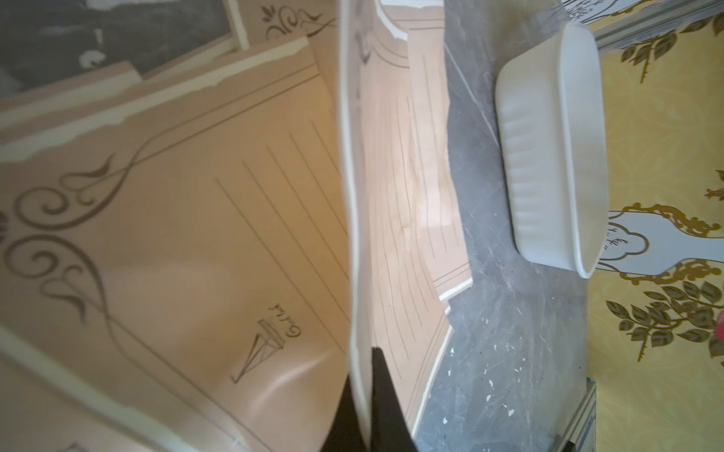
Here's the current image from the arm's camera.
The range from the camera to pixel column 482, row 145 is 25.7 centimeters.
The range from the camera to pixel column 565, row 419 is 44.9 centimeters.
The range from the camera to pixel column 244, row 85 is 9.8 centimeters.
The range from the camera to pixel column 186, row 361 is 8.2 centimeters.
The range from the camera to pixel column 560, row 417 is 43.2 centimeters.
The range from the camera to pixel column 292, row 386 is 10.9 centimeters.
